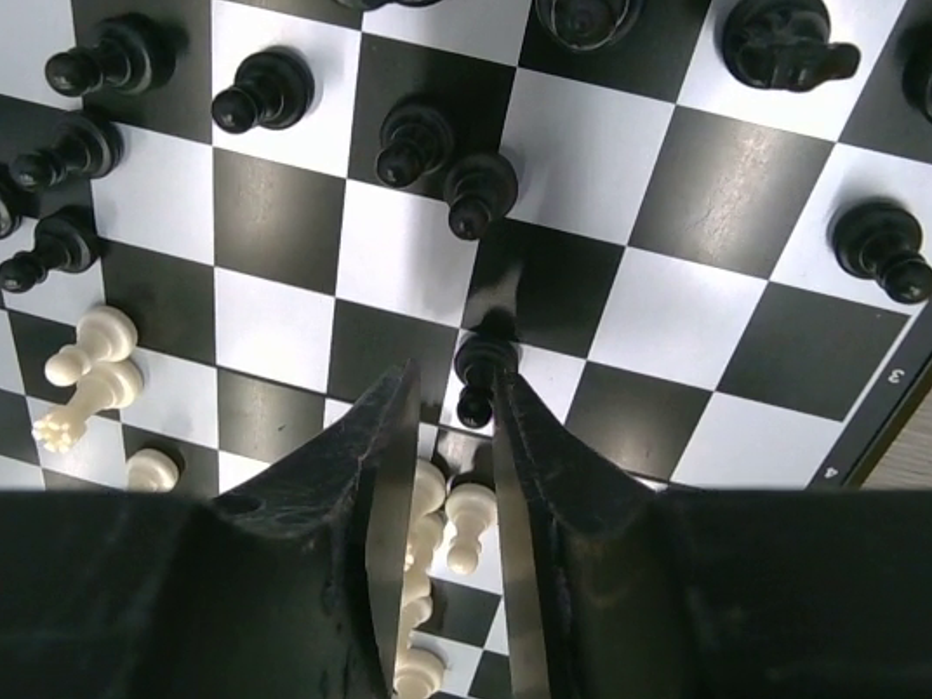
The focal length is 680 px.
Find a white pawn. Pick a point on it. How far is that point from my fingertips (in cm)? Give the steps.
Where the fingertips would meet: at (452, 384), depth ≈ 14.9 cm
White pawn: at (105, 329), depth ≈ 17.8 cm
Ahead = object depth − fingertip depth = 17.8 − 14.9 = 2.9 cm
Right of the fingertips ≈ -9.2 cm
Down from the fingertips ≈ -1.1 cm
Total distance = √(ahead² + right² + down²) = √(2.9² + (-9.2)² + (-1.1)²) = 9.7 cm
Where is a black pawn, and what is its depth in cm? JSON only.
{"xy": [272, 94], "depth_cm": 13.3}
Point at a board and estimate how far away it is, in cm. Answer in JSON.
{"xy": [699, 341], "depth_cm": 15.7}
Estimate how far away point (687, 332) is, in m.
0.156
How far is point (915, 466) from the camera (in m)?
0.184
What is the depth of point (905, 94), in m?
0.123
